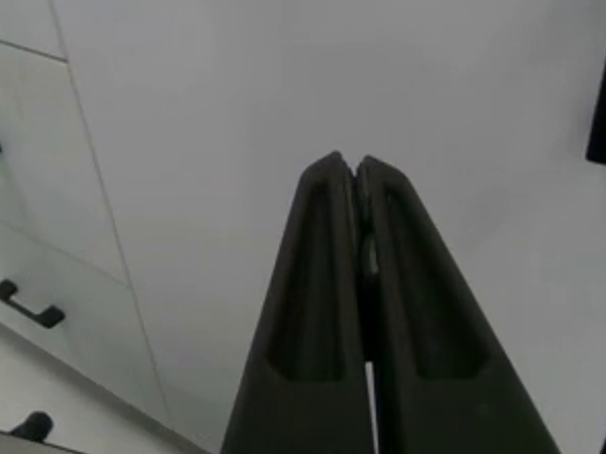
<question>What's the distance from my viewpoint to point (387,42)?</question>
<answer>That's 30.6 centimeters.</answer>
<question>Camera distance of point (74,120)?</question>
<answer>It's 49.9 centimeters away.</answer>
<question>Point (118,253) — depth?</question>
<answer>Approximately 58.3 centimeters.</answer>
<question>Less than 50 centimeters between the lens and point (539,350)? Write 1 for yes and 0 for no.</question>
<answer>1</answer>
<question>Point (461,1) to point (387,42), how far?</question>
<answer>approx 4.2 centimeters</answer>
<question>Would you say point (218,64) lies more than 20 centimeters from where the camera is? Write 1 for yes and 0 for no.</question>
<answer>1</answer>
